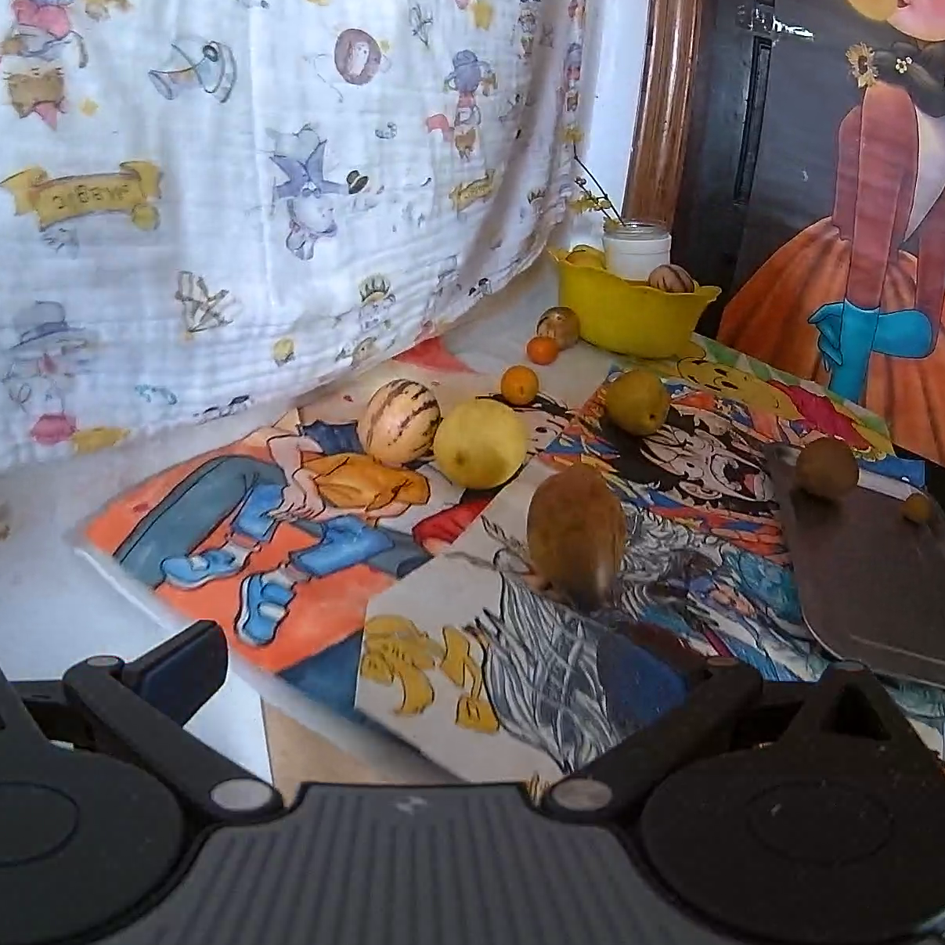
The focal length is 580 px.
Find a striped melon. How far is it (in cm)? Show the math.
Position in the image: (402, 422)
Edges: (383, 464), (413, 379)
Apparent size = sqrt((413 - 383)^2 + (464 - 379)^2) = 90 px
True size: about 5.6 cm
Distance from the camera = focal length * true size / apparent size = 580 * 5.6 / 90 = 36.1 cm
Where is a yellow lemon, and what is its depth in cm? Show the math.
Position in the image: (481, 443)
Edges: (446, 477), (513, 411)
Apparent size = sqrt((513 - 446)^2 + (477 - 411)^2) = 94 px
True size: about 5.8 cm
Distance from the camera = focal length * true size / apparent size = 580 * 5.8 / 94 = 35.8 cm
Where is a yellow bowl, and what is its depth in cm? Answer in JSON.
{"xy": [629, 318], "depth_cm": 59.1}
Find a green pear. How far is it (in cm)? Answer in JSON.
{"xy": [636, 403], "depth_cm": 43.5}
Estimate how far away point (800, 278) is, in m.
0.789
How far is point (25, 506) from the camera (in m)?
0.241
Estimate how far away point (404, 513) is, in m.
0.331
